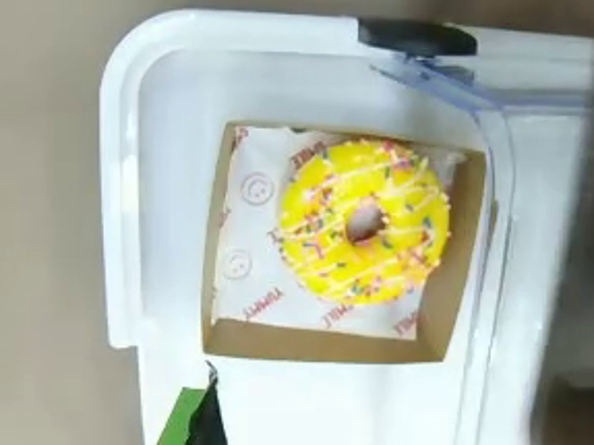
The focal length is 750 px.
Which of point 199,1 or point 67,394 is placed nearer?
point 199,1

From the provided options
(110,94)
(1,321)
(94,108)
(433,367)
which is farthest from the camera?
(433,367)

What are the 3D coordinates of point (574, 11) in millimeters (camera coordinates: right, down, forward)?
(161, -125, 405)

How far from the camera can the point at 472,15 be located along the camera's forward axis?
1.305ft

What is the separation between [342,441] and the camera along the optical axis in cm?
47.1

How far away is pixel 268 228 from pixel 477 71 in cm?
14.3

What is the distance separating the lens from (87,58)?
14.89 inches

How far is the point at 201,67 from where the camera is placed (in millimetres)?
372

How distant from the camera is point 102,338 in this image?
0.430 metres

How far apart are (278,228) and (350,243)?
45 mm

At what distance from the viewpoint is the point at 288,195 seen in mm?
385

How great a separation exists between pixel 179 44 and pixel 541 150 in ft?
0.712

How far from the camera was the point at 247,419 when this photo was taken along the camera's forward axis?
456mm

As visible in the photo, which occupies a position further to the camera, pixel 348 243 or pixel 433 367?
pixel 433 367

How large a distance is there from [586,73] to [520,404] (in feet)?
0.753

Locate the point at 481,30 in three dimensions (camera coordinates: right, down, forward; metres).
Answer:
(0.096, -0.103, 0.379)

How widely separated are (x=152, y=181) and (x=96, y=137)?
1.53 inches

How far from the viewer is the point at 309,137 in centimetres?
39.2

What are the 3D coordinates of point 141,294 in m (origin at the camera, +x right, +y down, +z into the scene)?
(-0.084, 0.039, 0.398)

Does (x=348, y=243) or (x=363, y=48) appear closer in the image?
(x=363, y=48)

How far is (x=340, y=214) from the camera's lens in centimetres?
38.3

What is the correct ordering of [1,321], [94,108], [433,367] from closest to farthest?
[94,108] → [1,321] → [433,367]

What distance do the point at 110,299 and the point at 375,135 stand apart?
0.545ft
